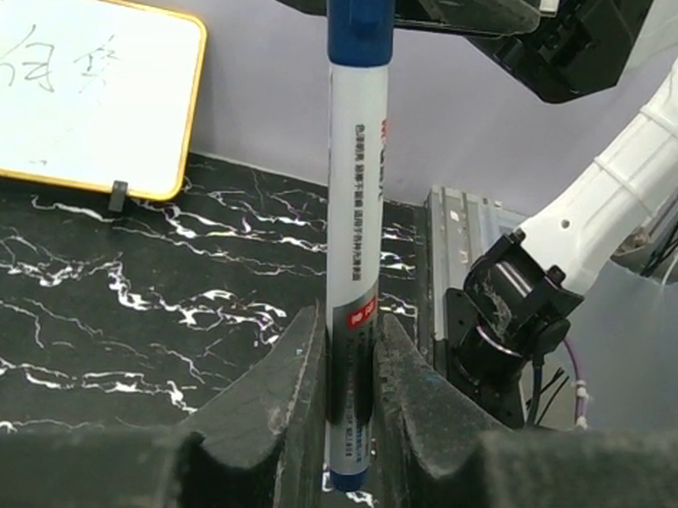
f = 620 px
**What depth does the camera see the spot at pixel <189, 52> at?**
about 0.661 m

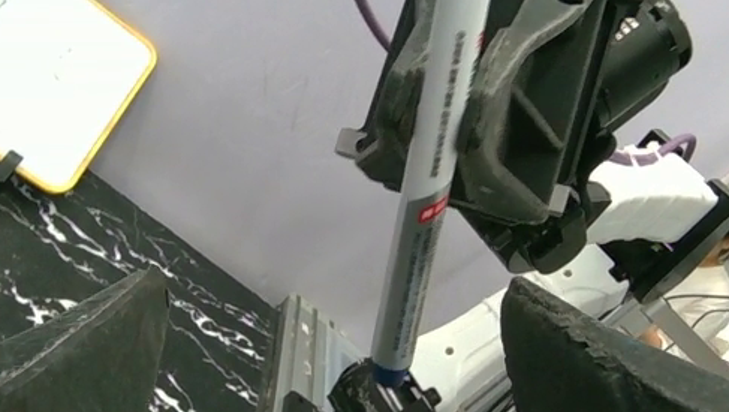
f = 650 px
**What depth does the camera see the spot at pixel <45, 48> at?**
about 0.612 m

